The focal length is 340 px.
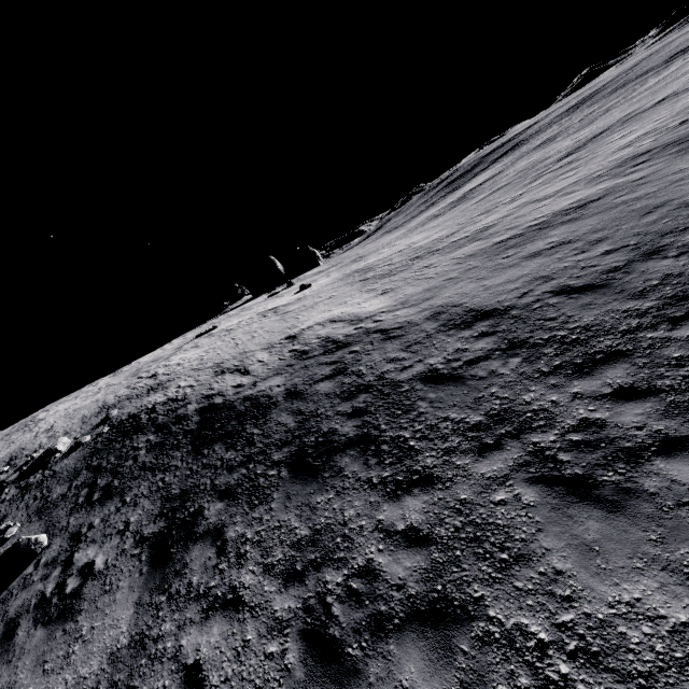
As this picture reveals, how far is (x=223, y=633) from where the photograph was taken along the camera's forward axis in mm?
5840

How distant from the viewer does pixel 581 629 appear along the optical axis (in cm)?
354

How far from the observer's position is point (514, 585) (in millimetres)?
4188

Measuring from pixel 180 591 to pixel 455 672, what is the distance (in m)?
5.96

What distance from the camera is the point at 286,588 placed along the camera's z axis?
597 centimetres

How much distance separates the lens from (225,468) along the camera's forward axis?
10375 millimetres

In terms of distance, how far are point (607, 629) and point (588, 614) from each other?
0.19 meters

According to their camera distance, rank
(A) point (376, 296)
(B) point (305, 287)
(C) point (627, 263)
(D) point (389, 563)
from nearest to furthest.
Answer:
(D) point (389, 563)
(C) point (627, 263)
(A) point (376, 296)
(B) point (305, 287)

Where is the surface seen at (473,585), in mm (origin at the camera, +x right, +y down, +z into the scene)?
(1656, 3097, 4434)

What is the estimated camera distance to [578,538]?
4207mm

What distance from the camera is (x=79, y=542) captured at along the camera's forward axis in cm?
1055

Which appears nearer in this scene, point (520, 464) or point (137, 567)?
point (520, 464)

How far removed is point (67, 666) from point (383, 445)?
25.4 feet

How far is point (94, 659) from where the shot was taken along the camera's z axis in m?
6.79

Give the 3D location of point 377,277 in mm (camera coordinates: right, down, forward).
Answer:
(2237, -4584, 23469)

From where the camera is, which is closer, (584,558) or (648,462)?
(584,558)

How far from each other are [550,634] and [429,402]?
4820 mm

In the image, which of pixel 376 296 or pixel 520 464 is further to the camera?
pixel 376 296

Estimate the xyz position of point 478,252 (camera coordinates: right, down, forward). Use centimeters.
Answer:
(627, -430, 1611)

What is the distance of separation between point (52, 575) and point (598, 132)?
131 feet

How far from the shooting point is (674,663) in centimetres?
303

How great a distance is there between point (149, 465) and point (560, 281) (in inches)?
596

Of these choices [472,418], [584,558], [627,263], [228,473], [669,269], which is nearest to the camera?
[584,558]
